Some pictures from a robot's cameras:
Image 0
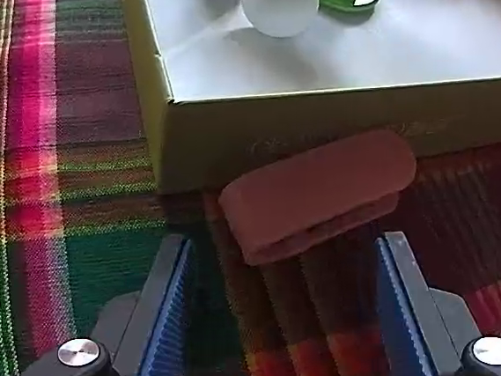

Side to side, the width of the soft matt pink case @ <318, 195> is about 22 mm.
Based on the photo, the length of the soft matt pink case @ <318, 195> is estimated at 49 mm.
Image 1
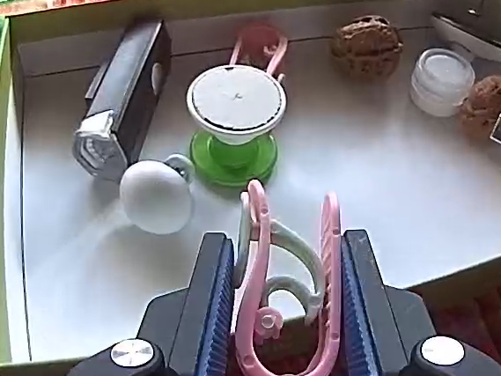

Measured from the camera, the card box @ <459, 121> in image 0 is 151 mm away.
